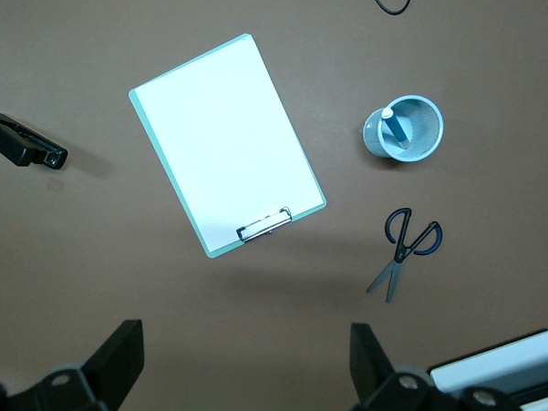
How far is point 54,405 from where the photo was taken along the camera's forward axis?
9.6 cm

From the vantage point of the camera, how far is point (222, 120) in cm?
57.7

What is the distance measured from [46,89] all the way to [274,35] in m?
0.388

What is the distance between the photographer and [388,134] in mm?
565

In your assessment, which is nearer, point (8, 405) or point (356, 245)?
point (8, 405)

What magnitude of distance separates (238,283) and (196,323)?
0.105 metres

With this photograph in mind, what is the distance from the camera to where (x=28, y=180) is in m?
0.597

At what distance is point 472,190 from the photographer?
1.904ft

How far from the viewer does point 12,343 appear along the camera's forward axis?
0.628 meters

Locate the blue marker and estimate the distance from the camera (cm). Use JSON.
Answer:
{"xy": [392, 129], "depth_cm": 52.6}

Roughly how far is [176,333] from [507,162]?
630 mm

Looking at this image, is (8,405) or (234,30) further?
(234,30)

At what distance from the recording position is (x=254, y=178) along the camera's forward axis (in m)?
0.585

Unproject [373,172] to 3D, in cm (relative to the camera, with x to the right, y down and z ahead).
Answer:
(16.4, -5.4, 58.2)

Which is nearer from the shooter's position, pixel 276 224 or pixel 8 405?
pixel 8 405

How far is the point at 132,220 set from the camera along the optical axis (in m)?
0.600

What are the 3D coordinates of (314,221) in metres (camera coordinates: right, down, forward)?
(0.067, 0.027, 0.593)

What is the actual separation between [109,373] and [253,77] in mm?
521
